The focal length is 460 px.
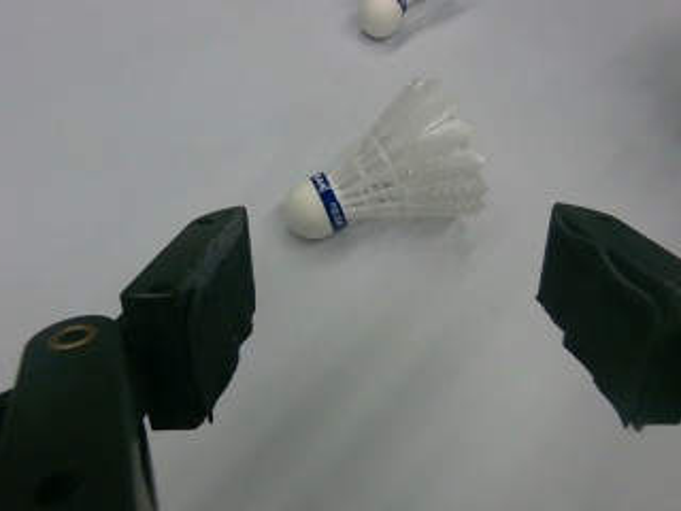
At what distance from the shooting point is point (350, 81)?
26.1cm

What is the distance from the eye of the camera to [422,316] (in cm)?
19.5

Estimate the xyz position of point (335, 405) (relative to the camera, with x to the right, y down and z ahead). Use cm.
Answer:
(-0.2, 5.7, 17.4)

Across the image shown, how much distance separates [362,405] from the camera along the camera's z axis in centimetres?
17.5

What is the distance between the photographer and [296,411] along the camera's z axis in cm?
17.2

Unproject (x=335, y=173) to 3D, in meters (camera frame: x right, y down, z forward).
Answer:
(-0.002, -0.034, 0.193)

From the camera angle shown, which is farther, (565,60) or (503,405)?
(565,60)

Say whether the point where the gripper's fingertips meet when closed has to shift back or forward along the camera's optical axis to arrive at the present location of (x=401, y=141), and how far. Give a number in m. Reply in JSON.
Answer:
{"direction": "forward", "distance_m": 0.069}

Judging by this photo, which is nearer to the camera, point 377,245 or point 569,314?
point 569,314

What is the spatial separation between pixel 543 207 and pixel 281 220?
0.132 m

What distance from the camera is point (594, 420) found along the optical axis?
0.180 m

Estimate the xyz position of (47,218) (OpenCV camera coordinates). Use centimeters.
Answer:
(-12.4, -1.6, 20.1)

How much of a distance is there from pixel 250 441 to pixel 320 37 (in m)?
0.229

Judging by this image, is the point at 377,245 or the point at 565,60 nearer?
the point at 377,245

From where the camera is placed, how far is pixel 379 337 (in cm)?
18.9

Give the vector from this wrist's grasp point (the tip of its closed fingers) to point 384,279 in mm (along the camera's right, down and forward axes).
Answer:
(3, 4, 90)

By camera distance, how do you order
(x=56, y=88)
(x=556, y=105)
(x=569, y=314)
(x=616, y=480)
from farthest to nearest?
(x=556, y=105)
(x=56, y=88)
(x=616, y=480)
(x=569, y=314)

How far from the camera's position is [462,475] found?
0.166 m

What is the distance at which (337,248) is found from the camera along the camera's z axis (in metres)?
0.208

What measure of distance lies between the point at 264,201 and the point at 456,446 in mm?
132

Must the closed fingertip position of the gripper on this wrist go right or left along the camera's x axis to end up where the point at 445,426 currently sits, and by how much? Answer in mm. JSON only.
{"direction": "right", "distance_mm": 24}

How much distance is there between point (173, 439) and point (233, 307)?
9.7 cm

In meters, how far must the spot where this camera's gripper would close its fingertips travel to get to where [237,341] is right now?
0.043

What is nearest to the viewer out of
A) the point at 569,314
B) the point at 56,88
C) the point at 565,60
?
the point at 569,314

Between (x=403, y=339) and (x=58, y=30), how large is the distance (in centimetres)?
24.8

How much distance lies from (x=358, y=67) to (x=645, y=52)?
0.210 metres

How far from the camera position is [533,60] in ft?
0.951
